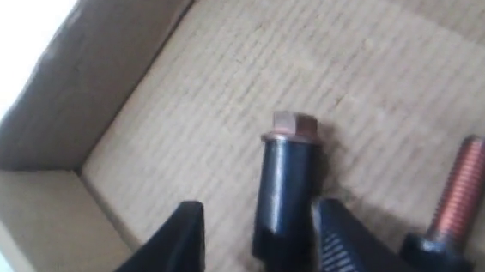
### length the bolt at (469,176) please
I'd say 1.2 in.

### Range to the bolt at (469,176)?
4.4 in or so.

